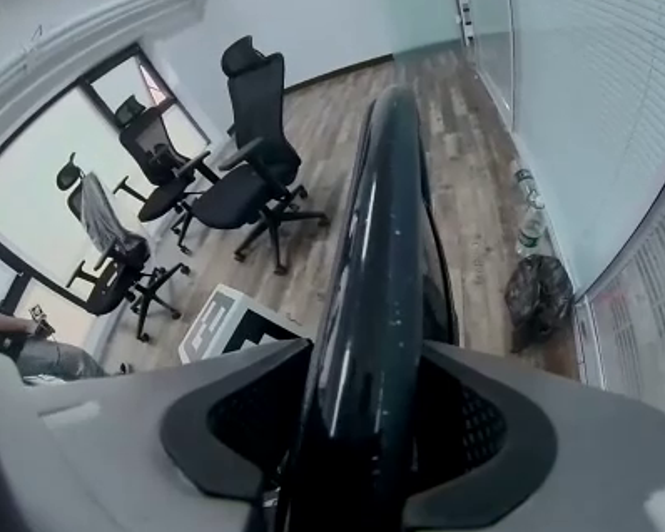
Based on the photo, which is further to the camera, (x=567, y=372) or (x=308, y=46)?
(x=308, y=46)

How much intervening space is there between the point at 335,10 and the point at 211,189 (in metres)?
2.623

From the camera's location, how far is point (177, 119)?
8.360ft

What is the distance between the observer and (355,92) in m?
2.258

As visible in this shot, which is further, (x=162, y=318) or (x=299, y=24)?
(x=299, y=24)

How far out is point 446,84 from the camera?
1.697 metres

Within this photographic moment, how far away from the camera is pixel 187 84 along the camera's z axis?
7.721 ft

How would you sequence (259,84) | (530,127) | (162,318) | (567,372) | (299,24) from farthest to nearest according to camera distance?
(299,24), (162,318), (259,84), (530,127), (567,372)

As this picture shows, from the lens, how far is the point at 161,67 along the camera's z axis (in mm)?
2083

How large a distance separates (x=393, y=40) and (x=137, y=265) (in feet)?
10.868

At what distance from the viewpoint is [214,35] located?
2.366m

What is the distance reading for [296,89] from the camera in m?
2.950

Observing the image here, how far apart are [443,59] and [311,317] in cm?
286.0

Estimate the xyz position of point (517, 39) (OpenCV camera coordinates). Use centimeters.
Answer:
(84.2, -100.8, 66.9)

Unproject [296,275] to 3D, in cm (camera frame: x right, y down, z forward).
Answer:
(-19.7, 5.2, 137.5)

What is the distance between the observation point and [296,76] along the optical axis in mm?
2787

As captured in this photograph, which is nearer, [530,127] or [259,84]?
[530,127]

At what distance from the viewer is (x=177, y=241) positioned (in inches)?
73.94

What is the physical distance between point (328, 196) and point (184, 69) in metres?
2.702

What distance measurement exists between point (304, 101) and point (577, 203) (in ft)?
9.815

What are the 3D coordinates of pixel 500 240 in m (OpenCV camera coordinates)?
(0.753, -0.096, 0.976)

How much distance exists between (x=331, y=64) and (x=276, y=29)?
85.1 centimetres

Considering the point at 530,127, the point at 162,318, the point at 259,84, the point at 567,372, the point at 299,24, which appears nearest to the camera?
the point at 567,372
